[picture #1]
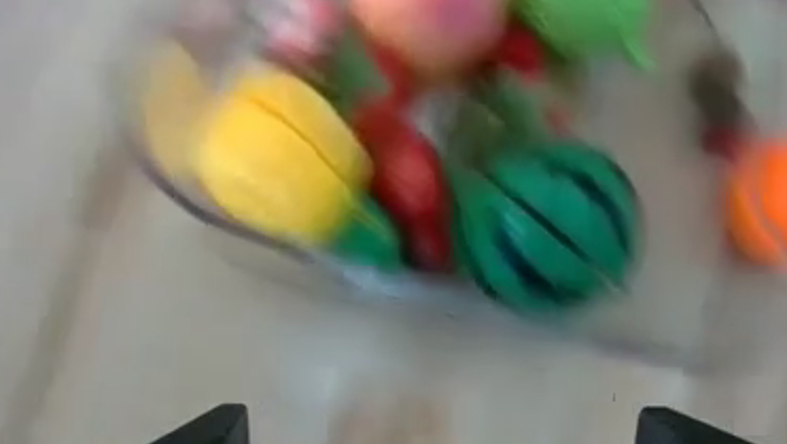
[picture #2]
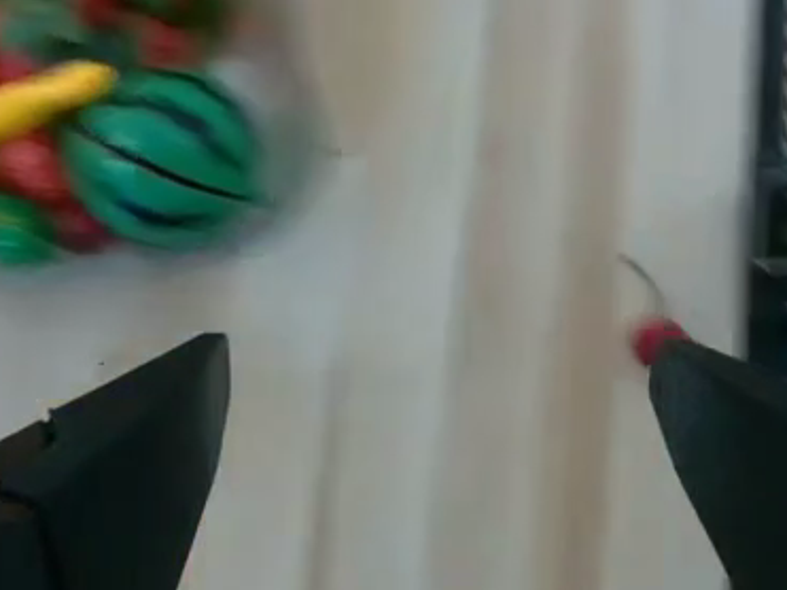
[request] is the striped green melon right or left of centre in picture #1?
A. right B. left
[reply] A.
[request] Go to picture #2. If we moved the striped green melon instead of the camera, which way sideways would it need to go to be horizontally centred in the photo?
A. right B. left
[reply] A.
